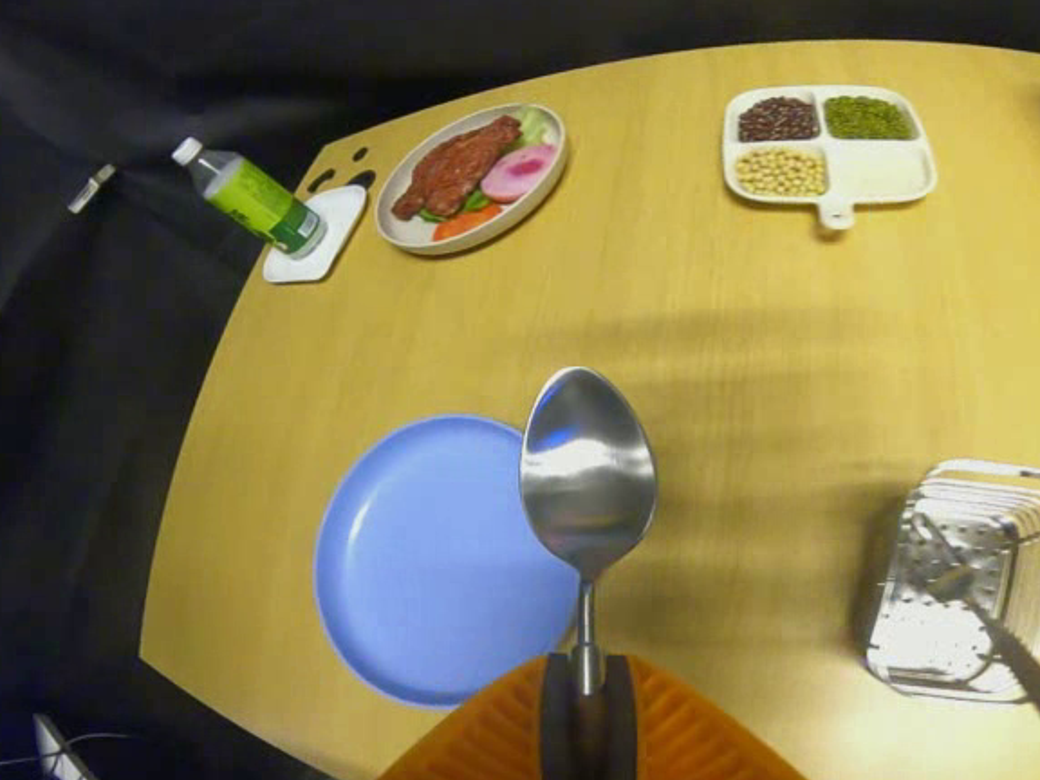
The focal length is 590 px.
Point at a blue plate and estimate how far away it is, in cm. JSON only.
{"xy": [446, 596], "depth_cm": 36.5}
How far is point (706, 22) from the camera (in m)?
0.513
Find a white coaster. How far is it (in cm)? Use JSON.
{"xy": [342, 199], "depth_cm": 61.3}
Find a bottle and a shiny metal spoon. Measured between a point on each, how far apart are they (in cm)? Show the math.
Bottle: at (239, 190), depth ≈ 49.1 cm
Shiny metal spoon: at (584, 475), depth ≈ 16.7 cm
Difference across the image ≈ 48.1 cm
Depth difference = 49.1 - 16.7 = 32.4 cm
Total distance = sqrt(difference across the image^2 + depth difference^2) = sqrt(48.1^2 + 32.4^2) = 58.0 cm
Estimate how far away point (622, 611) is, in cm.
32.2
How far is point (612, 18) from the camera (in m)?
0.526
